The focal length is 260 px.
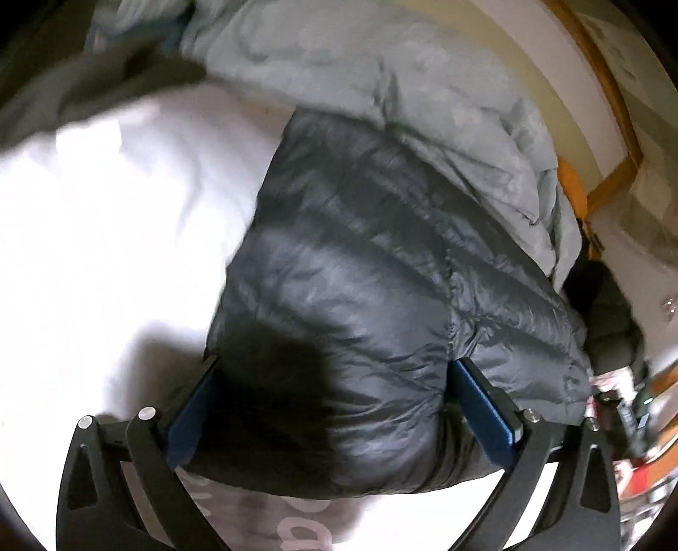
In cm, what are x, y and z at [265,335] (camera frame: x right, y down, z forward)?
(-3.0, 2.2, 10.7)

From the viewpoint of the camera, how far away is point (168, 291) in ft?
0.356

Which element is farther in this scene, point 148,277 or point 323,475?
point 148,277

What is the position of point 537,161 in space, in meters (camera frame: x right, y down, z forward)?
(0.539, -0.327, 0.489)

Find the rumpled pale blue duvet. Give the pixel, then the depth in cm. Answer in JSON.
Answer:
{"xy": [403, 106], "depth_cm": 33.0}

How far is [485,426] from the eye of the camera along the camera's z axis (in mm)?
72

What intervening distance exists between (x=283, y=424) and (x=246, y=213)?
130 millimetres

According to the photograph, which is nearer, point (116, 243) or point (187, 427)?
point (187, 427)

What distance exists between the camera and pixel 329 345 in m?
0.104

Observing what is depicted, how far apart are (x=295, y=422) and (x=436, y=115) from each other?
0.437 m

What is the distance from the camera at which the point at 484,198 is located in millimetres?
416

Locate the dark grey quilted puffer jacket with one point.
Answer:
[381, 296]

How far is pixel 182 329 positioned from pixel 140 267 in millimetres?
40

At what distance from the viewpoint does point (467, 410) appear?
90 millimetres

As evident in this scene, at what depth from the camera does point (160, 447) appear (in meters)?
0.051

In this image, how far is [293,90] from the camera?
0.832 ft

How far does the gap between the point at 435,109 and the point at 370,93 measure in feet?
0.365

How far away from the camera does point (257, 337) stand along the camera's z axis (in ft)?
0.348

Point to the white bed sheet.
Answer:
[105,233]

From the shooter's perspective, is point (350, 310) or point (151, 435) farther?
point (350, 310)
